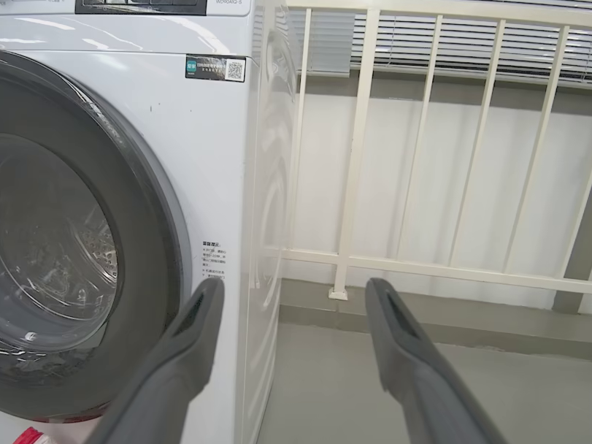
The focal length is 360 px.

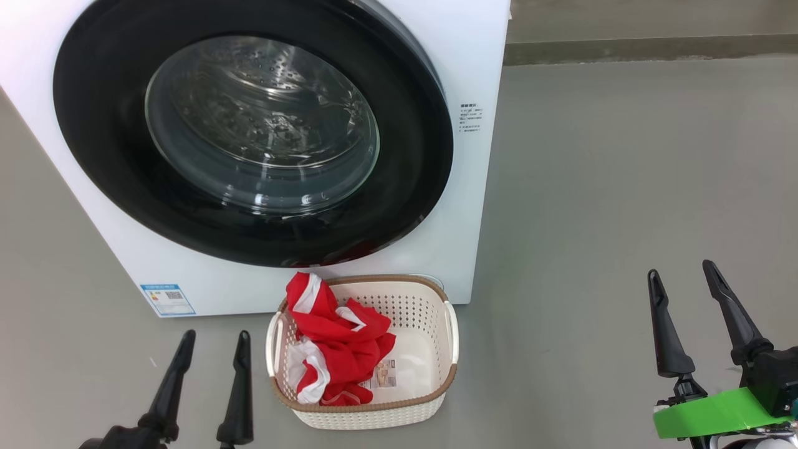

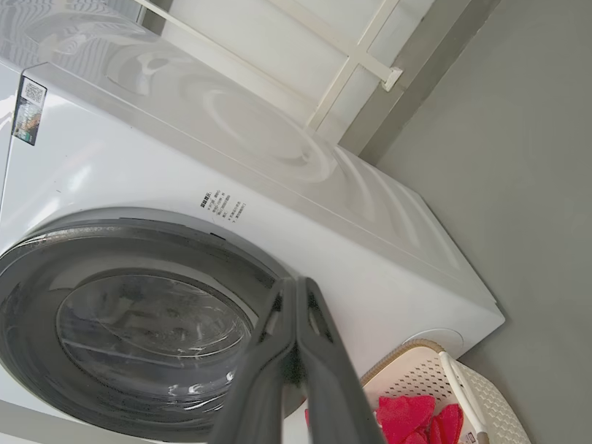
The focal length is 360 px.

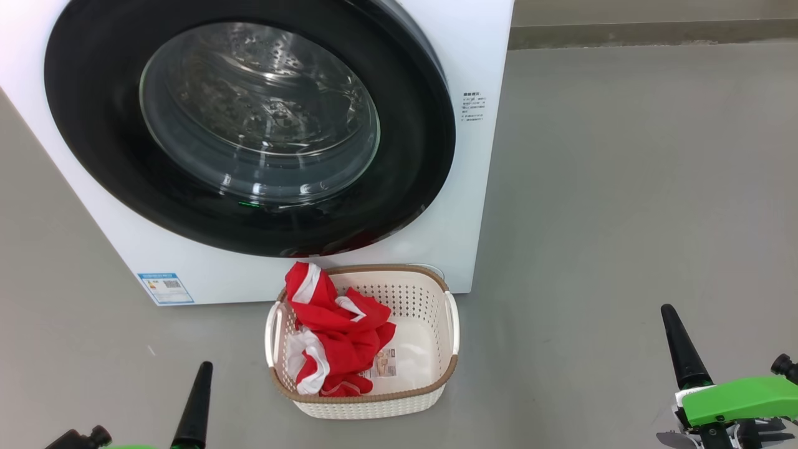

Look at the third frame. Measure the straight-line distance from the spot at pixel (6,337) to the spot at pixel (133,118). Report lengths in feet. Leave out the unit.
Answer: 1.2
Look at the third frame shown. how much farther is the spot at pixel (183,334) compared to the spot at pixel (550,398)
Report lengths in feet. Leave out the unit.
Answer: 0.3
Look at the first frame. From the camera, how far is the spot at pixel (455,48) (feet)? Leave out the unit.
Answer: 4.2
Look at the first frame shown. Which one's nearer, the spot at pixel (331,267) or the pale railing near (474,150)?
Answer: pale railing near (474,150)
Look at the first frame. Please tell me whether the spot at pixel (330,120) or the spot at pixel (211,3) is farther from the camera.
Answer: spot at pixel (330,120)
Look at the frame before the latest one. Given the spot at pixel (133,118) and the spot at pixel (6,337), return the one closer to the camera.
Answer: spot at pixel (133,118)
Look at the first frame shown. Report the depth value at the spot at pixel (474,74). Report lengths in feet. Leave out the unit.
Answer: 4.1
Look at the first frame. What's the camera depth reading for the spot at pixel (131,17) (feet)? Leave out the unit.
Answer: 1.3
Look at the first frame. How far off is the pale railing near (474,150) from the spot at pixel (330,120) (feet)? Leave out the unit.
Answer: 1.7
